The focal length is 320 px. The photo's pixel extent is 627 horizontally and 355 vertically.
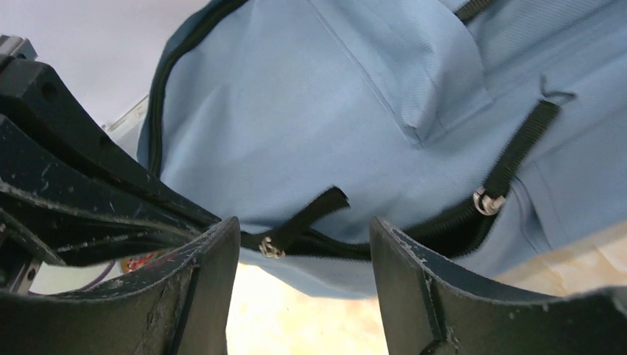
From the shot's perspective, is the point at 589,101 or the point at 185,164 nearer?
the point at 589,101

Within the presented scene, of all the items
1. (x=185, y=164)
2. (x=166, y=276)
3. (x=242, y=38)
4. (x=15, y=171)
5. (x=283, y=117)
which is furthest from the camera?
(x=242, y=38)

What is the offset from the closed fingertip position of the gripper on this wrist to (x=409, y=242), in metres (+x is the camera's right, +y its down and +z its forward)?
(0.037, 0.001, -0.040)

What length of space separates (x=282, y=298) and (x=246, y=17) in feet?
0.87

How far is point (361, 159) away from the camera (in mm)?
186

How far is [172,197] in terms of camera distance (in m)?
0.17

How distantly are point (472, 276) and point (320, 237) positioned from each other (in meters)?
0.10

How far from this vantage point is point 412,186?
16.3 centimetres

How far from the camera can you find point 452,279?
79 millimetres

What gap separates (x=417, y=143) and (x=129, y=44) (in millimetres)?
546

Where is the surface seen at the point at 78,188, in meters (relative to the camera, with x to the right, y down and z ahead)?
(-0.099, 0.004, 0.134)

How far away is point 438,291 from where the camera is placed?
72 millimetres

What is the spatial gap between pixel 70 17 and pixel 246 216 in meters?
0.49

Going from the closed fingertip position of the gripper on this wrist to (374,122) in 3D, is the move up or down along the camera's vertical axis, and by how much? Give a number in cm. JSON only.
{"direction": "up", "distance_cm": 5.4}

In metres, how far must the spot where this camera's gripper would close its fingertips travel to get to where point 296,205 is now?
0.05

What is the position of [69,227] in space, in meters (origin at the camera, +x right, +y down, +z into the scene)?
(-0.117, 0.023, 0.151)

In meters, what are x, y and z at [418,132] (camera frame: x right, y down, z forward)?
(0.050, -0.023, 0.154)

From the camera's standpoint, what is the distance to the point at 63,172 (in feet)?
0.42

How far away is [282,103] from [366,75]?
0.07 meters

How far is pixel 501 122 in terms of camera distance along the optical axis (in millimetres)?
148

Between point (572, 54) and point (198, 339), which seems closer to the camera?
point (198, 339)

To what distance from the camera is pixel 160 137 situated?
28.7cm

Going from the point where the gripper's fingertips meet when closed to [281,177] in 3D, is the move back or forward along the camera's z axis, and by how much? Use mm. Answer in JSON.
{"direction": "forward", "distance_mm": 65}

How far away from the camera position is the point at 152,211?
0.523 ft

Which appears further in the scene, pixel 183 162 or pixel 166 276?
pixel 183 162

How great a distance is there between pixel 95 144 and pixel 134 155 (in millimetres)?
455

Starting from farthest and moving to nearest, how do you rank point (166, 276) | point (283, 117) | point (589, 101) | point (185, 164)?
point (185, 164) → point (283, 117) → point (589, 101) → point (166, 276)
